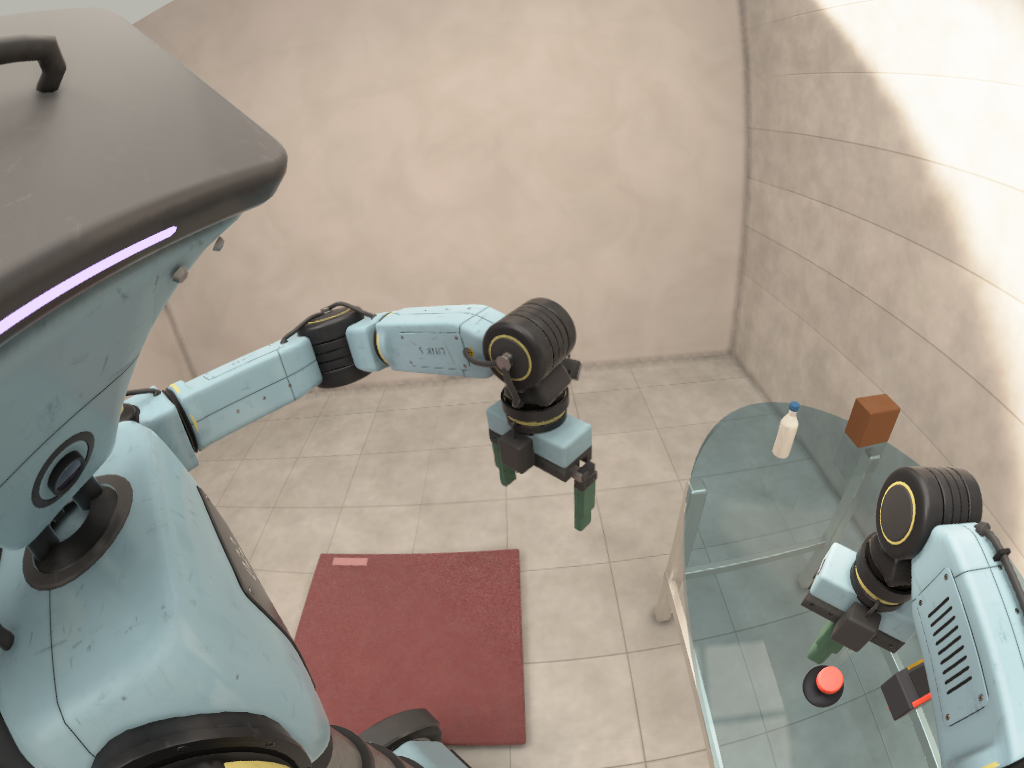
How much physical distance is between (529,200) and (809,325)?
1.605 meters

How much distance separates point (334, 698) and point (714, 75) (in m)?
3.334

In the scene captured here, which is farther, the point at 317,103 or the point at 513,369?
the point at 317,103

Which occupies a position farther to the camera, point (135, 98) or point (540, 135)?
point (540, 135)

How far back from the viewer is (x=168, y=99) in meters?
0.135

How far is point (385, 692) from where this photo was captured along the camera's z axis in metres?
1.253

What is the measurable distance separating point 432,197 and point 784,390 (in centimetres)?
220.6

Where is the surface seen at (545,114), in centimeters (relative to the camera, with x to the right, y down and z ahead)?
(17.5, -141.2, 212.5)

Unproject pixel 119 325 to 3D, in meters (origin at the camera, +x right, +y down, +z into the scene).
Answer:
(-0.148, -0.022, 0.128)

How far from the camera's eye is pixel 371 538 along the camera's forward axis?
1.890 m

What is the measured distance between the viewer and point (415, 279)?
2611 mm

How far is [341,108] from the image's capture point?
2.057 meters

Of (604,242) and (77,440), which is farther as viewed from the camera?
(604,242)

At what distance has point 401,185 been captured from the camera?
2.313 meters

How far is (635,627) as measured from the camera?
55.90 inches

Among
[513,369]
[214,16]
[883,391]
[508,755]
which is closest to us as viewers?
[513,369]

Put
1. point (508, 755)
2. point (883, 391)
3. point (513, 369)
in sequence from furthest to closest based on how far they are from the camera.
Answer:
point (883, 391)
point (508, 755)
point (513, 369)

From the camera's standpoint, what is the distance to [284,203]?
7.610 ft

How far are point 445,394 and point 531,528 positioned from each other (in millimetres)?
1207

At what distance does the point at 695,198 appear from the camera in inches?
92.87

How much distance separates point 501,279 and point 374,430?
1145 mm

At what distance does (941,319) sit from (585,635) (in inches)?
64.68

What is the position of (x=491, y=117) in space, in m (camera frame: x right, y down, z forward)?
(-0.107, -1.394, 2.131)
